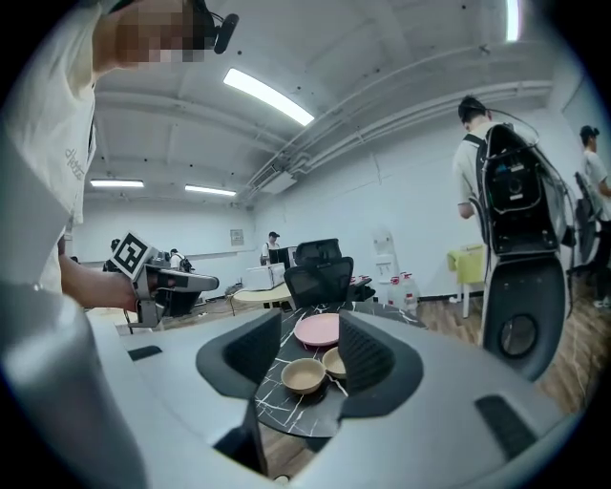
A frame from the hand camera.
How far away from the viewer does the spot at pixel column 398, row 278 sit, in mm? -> 1771 millimeters
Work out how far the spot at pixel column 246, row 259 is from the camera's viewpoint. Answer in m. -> 4.898 meters
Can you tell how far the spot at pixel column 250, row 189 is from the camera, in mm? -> 3915 millimeters
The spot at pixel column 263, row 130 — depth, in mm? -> 2176 millimeters
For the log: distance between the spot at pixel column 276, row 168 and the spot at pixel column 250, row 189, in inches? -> 56.0 inches
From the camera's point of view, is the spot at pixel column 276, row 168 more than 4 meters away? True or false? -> False
